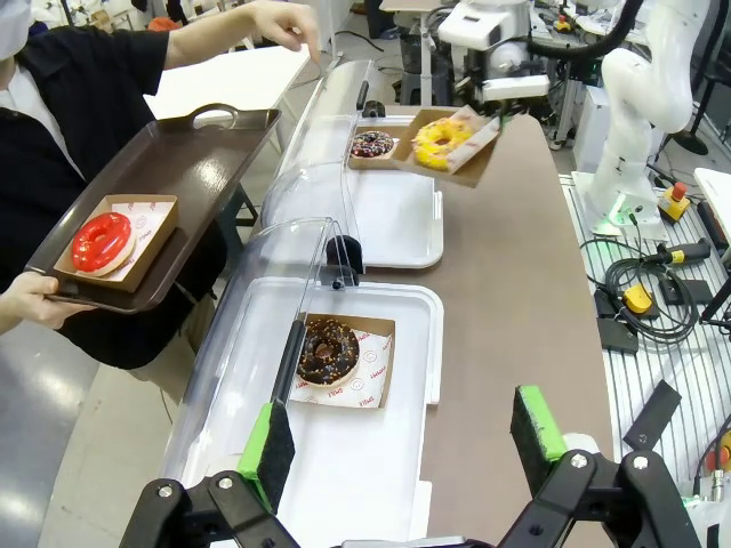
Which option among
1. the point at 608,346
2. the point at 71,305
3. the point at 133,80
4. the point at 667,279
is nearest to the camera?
the point at 71,305

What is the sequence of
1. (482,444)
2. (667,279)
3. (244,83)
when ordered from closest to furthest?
(482,444) → (667,279) → (244,83)

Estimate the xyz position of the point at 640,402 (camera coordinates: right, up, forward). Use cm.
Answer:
(50.2, -22.3, 61.6)

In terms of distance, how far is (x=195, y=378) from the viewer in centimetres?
51.7

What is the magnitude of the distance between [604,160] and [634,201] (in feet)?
0.396

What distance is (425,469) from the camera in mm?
456

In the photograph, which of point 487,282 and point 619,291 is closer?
point 487,282

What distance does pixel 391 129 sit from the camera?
0.879m

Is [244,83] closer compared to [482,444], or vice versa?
[482,444]

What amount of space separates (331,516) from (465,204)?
22.10 inches

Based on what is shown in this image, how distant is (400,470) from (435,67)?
2312mm

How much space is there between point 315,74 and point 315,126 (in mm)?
2621

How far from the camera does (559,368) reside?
1.719 feet

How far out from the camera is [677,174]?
7.026 feet

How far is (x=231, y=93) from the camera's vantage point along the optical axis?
1.158m

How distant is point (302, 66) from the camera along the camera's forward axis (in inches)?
49.23

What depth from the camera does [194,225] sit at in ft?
1.432

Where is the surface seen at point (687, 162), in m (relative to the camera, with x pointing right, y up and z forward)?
(2.282, 0.830, 2.222)

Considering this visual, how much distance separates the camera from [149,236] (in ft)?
1.311

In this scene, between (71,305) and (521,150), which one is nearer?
(71,305)

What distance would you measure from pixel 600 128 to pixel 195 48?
2097 mm

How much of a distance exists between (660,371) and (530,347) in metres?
0.360

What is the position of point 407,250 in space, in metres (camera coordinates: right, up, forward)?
(0.068, 0.047, 0.658)
